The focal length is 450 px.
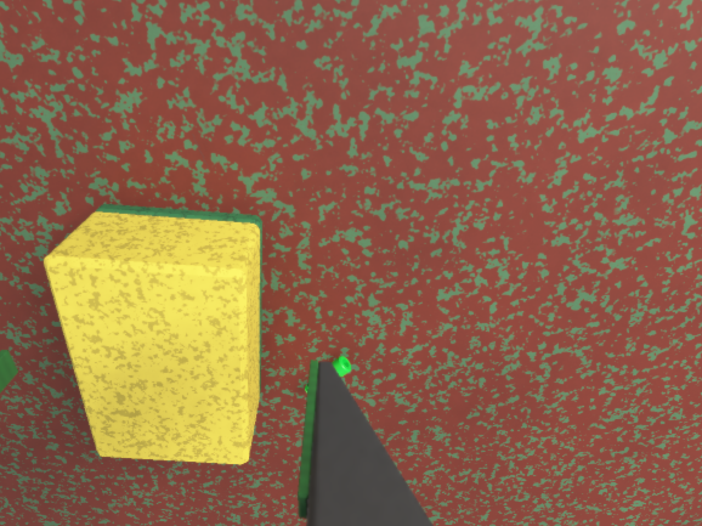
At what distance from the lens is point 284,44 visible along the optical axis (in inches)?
5.39

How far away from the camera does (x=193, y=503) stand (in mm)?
257

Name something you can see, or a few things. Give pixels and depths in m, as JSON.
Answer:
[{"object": "sponge", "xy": [164, 329], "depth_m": 0.140}]

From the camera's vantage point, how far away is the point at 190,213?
0.526 feet

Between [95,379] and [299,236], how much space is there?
8.7 cm

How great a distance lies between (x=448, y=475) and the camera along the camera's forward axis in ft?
0.82

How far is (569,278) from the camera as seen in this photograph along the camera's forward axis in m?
0.19

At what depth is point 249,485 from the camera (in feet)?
0.82

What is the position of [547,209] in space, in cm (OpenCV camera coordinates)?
(7.1, -2.0, 17.0)

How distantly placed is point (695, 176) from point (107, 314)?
0.666ft

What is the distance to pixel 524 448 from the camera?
9.45 inches

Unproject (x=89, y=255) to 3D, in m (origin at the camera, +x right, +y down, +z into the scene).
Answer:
(-0.078, -0.002, 0.130)

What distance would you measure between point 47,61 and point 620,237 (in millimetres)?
207

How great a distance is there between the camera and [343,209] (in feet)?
0.55
